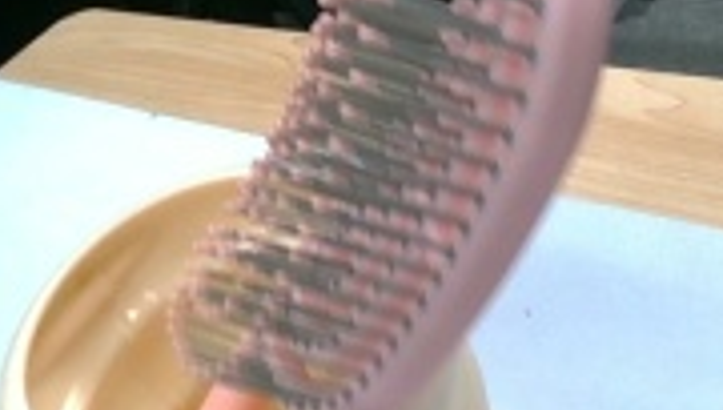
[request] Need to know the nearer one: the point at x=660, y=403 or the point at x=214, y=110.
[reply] The point at x=660, y=403
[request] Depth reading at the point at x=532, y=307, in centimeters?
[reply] 28.6 cm
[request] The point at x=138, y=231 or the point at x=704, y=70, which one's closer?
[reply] The point at x=138, y=231
